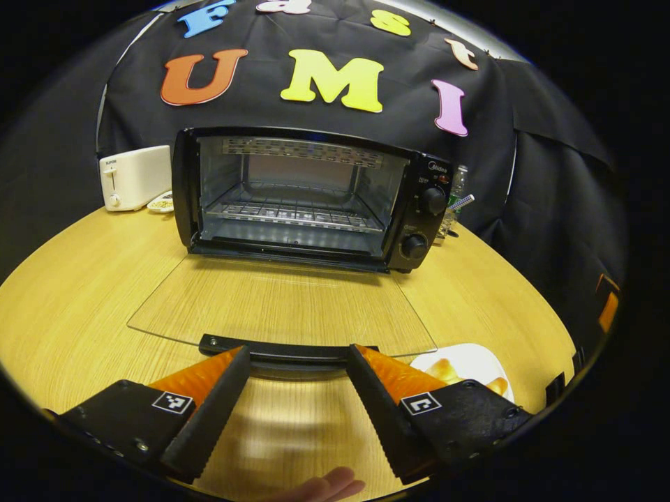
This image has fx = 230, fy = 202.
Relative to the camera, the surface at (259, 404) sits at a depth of 4.5in.
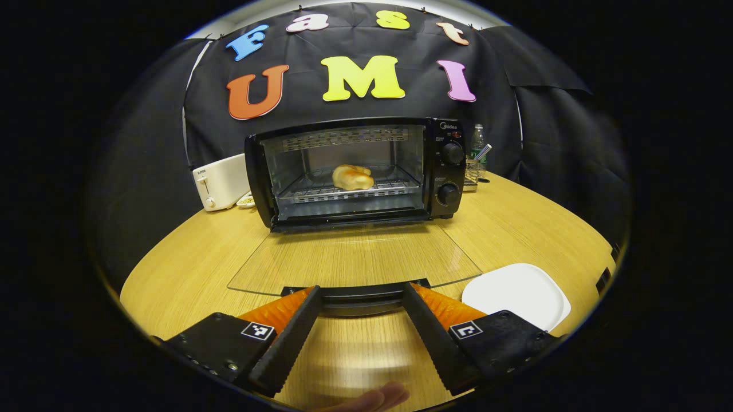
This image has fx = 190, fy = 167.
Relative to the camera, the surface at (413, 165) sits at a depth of 11.2in.
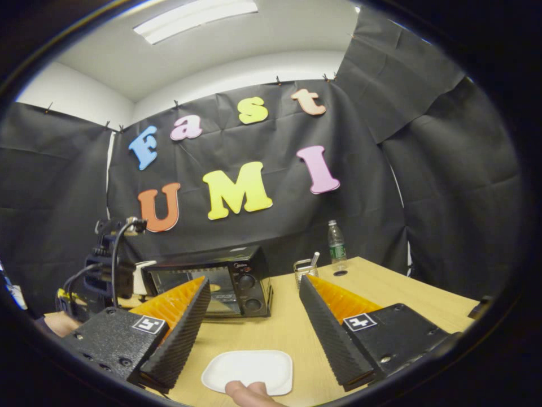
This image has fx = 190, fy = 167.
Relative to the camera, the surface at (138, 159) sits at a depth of 39.9in.
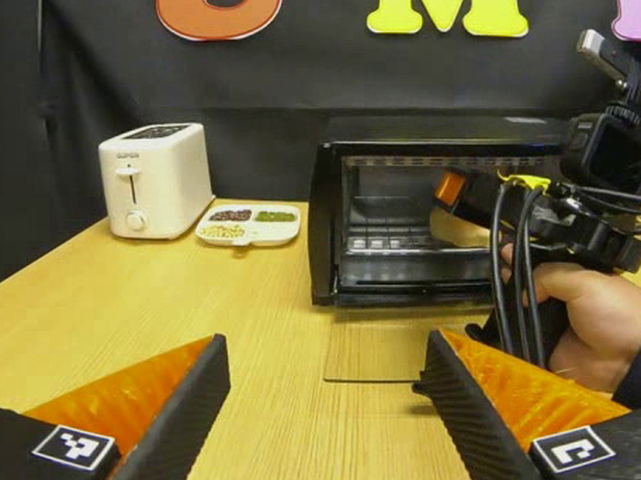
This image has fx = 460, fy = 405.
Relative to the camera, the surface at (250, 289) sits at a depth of 18.5in.
